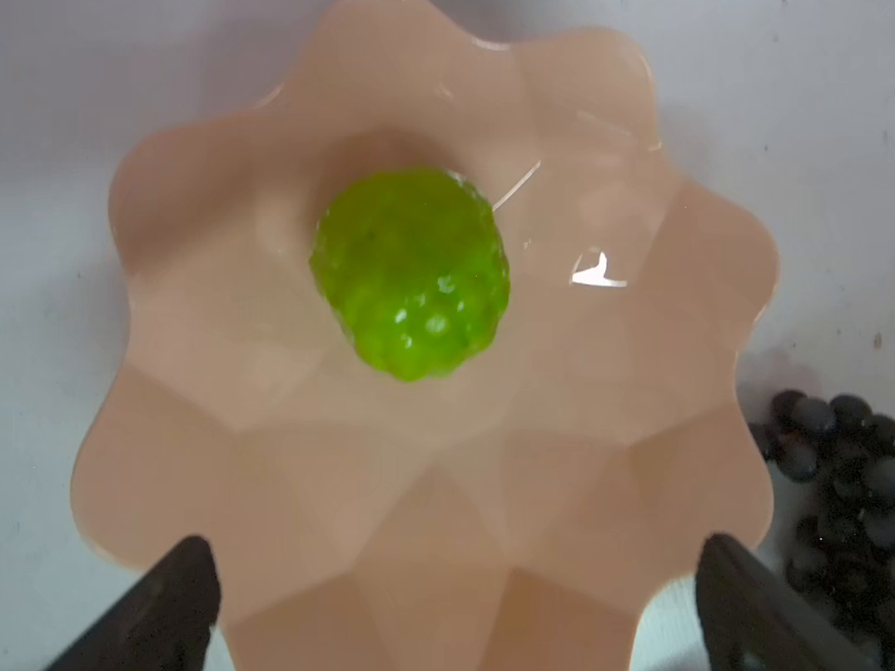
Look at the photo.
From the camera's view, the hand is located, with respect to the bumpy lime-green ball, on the right.
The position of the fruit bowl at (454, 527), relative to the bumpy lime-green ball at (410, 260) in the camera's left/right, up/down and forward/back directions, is 15 mm to the right, 106 mm down and 52 mm forward.
